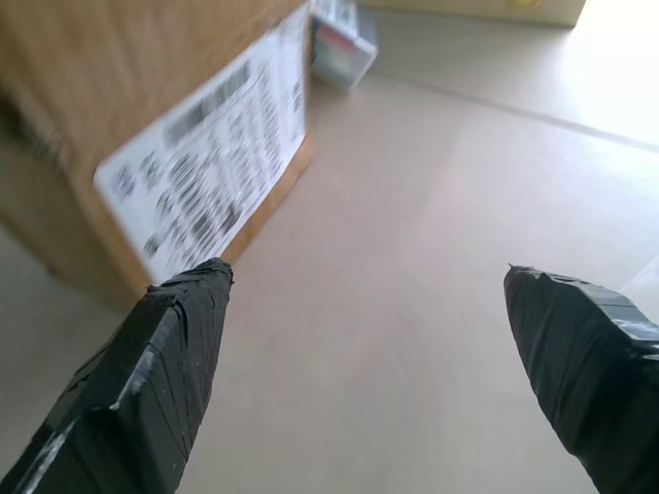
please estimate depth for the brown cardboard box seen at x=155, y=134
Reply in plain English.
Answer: Close to 4.8 in.
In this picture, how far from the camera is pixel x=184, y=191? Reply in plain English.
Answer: That's 5.6 in.
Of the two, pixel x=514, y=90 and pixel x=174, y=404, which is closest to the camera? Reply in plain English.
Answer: Pixel x=174, y=404 is closer.
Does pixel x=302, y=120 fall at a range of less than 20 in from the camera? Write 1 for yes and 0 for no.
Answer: 1
